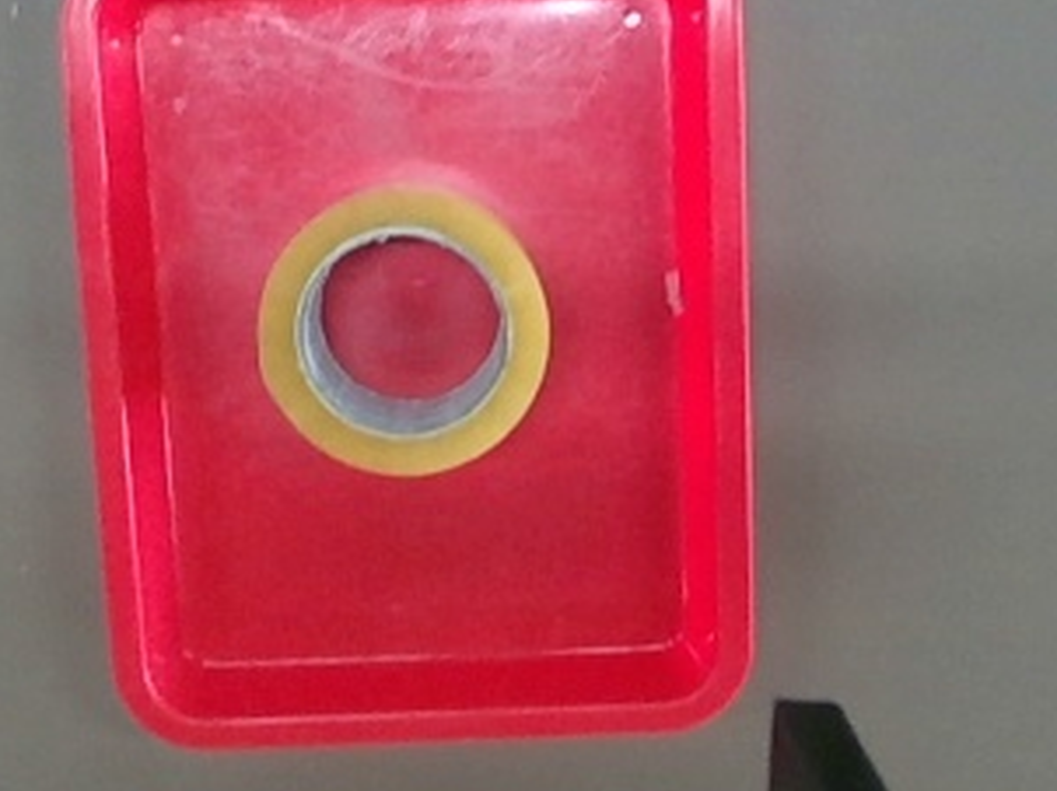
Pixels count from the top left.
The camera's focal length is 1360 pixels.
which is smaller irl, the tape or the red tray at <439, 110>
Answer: tape
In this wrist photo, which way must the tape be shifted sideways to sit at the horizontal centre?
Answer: right
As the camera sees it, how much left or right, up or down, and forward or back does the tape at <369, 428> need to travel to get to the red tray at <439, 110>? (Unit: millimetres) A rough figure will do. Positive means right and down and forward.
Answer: (26, -126, 37)
